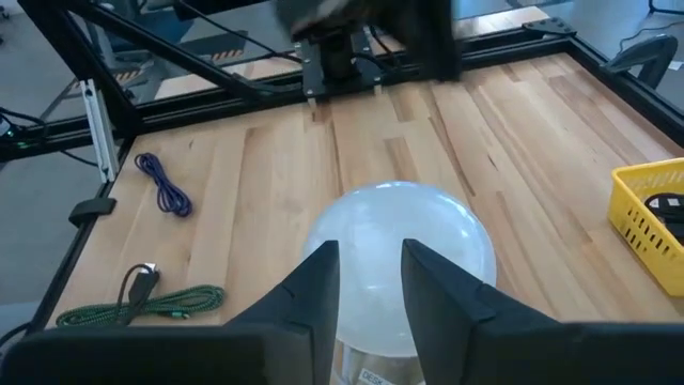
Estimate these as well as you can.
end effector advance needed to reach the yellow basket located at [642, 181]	20.6 centimeters
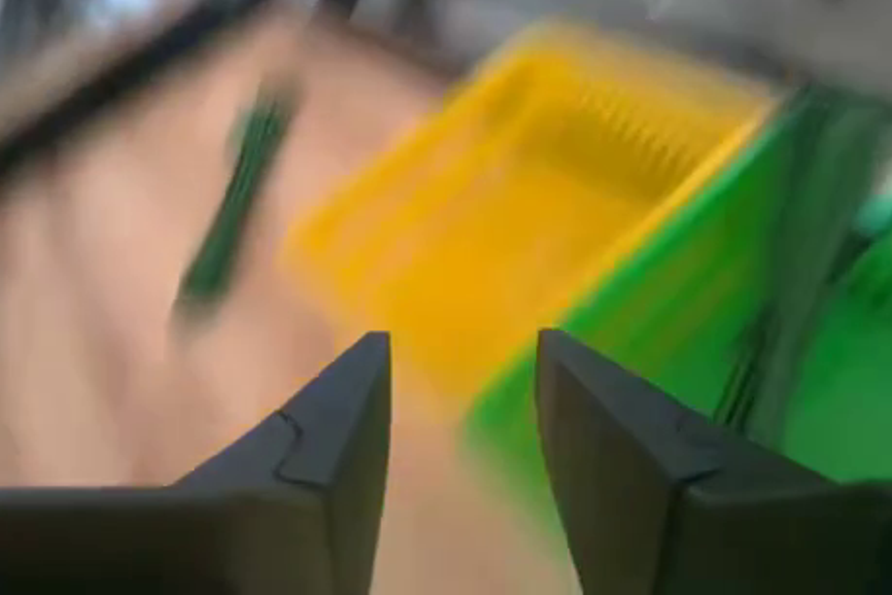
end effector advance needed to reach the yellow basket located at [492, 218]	18.1 centimeters
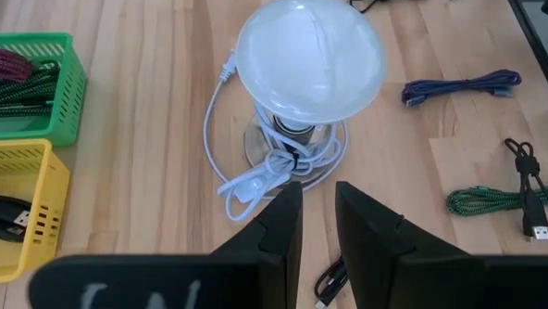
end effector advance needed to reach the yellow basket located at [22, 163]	16.0 centimeters
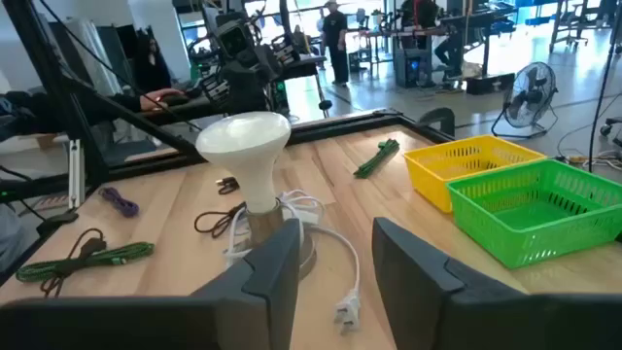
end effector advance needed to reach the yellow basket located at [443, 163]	37.5 centimeters
